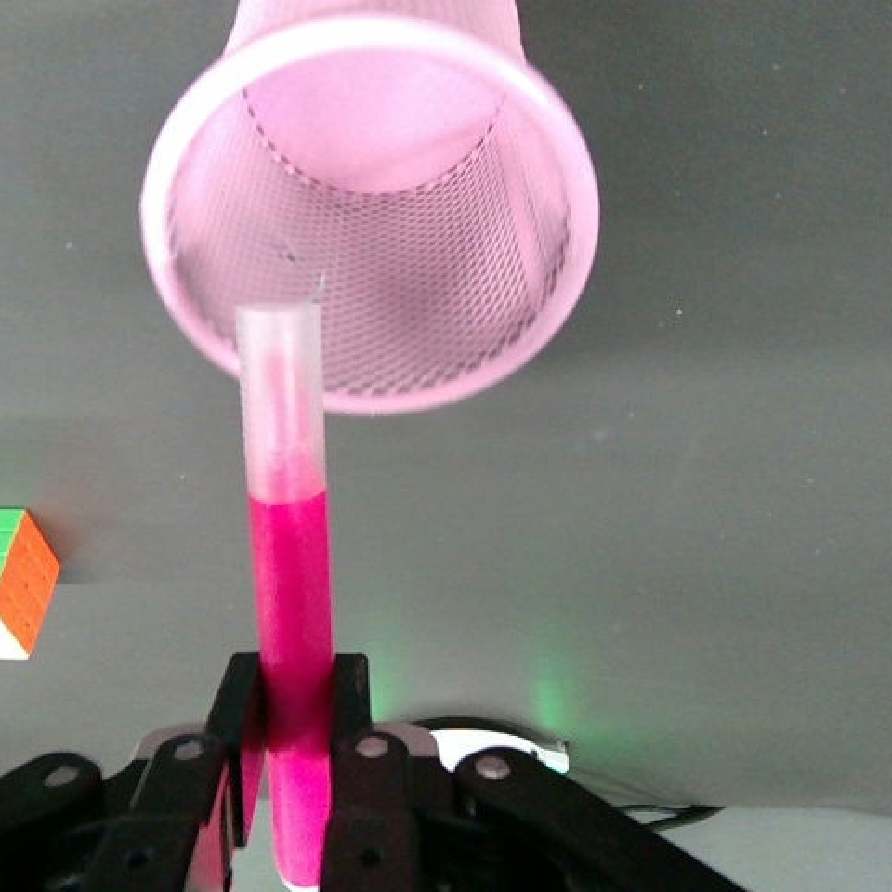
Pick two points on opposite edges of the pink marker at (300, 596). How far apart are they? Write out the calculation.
Real size ≈ 1.5 cm
Endpoints: (256, 599), (332, 595)
Size in pixels = √((332 - 256)² + (599 - 595)²) = 76 px
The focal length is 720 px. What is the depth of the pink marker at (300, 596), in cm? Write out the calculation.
Depth = focal length × real size / size in pixels = 720 × 1.5 / 76 = 14.2 cm
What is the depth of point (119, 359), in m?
0.301
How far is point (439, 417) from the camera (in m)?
0.319
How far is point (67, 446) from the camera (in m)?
0.346
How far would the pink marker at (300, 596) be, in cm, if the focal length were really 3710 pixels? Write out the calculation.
Depth = focal length × real size / size in pixels = 3710 × 1.5 / 76 = 73.2 cm
